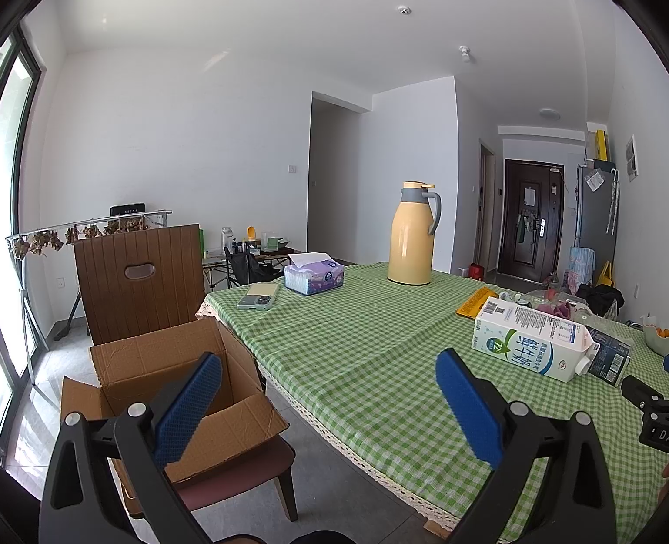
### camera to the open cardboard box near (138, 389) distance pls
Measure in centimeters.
Its depth is about 38.3 centimeters.

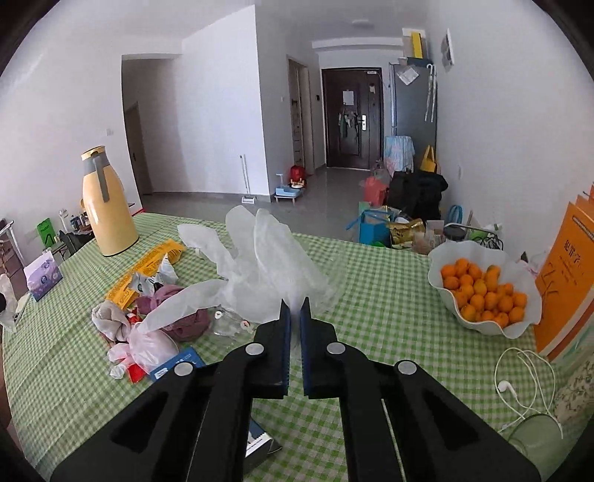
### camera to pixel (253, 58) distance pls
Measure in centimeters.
Its depth is about 201.7 centimeters.

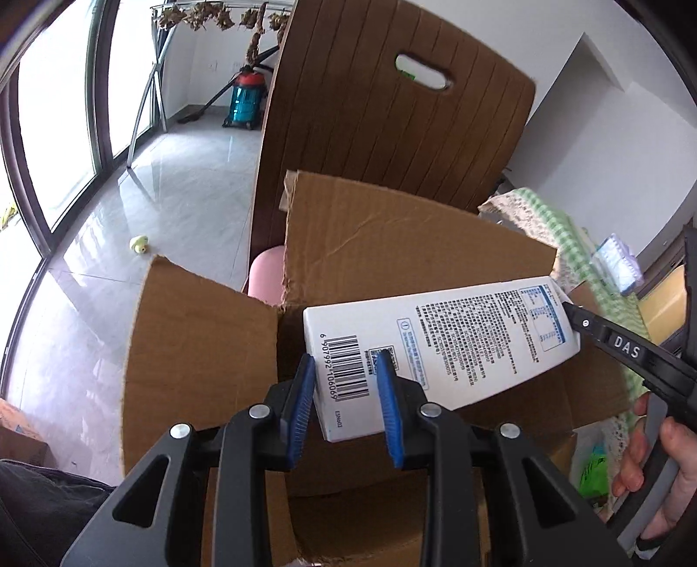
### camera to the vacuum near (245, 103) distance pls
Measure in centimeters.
Its depth is about 148.1 centimeters.

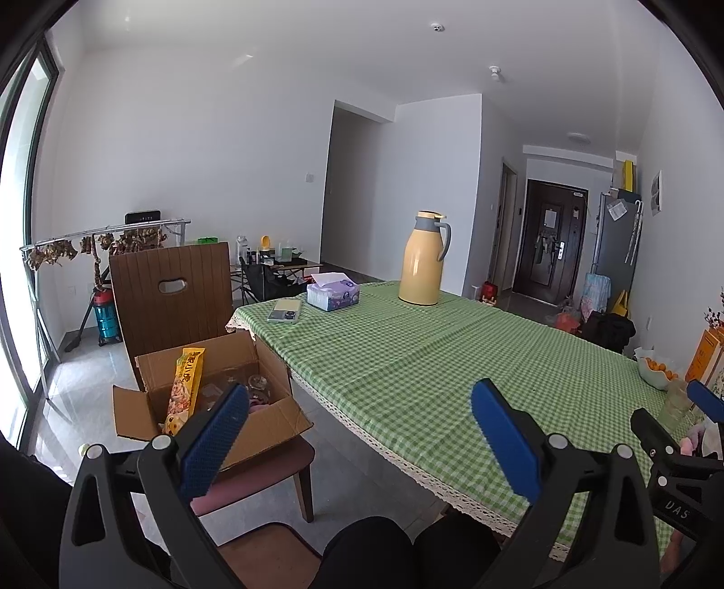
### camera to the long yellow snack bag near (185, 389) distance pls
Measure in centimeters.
Its depth is about 47.6 centimeters.

